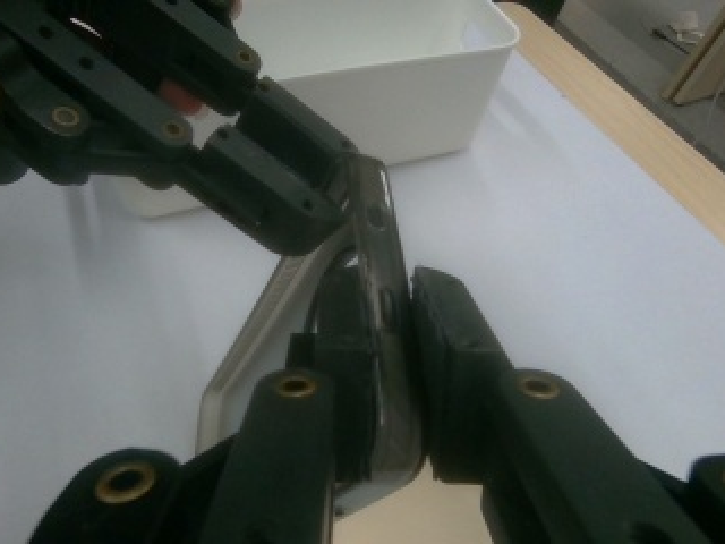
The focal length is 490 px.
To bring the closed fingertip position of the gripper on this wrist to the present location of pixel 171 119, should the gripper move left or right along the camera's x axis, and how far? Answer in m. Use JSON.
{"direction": "left", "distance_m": 0.049}

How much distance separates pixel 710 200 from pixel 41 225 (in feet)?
1.69

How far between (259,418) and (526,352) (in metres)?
0.26

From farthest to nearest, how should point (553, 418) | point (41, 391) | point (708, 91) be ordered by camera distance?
point (708, 91)
point (41, 391)
point (553, 418)

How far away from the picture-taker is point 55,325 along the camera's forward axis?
274 mm

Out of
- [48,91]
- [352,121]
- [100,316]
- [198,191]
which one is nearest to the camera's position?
[48,91]

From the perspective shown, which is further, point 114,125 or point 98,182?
point 98,182

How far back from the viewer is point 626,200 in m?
0.38

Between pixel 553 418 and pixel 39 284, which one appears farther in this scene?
pixel 39 284

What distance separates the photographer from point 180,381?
26.4cm

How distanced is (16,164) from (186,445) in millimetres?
151

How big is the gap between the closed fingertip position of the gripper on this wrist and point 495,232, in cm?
25.5

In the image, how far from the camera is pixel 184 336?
11.01 inches

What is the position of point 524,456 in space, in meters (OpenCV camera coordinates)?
(0.019, 0.022, 0.060)

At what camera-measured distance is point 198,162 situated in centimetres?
12.1

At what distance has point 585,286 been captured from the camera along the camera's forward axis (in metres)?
0.33

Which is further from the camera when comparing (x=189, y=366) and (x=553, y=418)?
(x=189, y=366)

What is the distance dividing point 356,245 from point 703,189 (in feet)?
1.46

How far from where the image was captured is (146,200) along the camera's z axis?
0.30m

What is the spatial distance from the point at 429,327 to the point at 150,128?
7.8cm

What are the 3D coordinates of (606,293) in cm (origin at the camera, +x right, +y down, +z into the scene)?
(16.0, 1.4, 33.0)

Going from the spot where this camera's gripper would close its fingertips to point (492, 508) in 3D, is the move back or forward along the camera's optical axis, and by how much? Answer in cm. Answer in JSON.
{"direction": "back", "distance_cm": 4.0}

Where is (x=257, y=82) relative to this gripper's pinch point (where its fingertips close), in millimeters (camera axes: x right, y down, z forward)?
(-34, -61, 27)

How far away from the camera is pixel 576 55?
543 mm

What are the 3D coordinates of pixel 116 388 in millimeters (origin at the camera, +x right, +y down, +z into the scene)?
(-132, 63, 258)

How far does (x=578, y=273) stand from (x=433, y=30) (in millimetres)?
215

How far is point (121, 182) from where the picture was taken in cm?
29.2
